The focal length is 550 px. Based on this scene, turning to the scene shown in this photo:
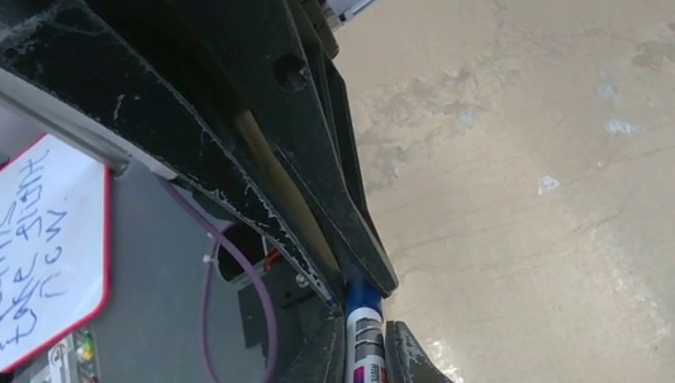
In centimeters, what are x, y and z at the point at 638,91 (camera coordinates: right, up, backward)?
(23.6, 7.8, -42.0)

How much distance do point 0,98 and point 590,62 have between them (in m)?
0.656

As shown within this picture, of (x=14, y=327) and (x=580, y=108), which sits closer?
(x=580, y=108)

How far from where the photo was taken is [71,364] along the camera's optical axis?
644 millimetres

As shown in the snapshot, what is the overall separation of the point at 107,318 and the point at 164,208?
0.147 meters

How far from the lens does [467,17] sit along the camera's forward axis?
0.565 meters

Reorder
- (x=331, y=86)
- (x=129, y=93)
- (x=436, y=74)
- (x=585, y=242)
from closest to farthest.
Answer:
(x=129, y=93)
(x=331, y=86)
(x=585, y=242)
(x=436, y=74)

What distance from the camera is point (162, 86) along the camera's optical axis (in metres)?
0.123

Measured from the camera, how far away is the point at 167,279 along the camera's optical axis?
63.1cm

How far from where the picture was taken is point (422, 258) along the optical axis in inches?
18.27

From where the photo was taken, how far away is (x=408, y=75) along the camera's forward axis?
57.6cm

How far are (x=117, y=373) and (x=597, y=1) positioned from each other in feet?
2.002

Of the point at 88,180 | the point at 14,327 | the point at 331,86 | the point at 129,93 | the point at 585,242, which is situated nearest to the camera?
the point at 129,93

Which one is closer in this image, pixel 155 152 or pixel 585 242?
pixel 155 152

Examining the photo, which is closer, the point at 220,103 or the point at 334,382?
the point at 334,382

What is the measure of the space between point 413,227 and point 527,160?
112mm

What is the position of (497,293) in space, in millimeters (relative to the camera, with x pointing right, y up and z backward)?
(123, -78, -411)

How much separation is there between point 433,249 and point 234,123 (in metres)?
0.344

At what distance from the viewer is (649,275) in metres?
0.354

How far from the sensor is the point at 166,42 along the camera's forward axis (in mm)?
124

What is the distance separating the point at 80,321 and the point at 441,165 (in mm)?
474

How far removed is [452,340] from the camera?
413 millimetres

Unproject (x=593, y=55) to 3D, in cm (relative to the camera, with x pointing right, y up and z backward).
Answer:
(21.6, 11.5, -46.0)
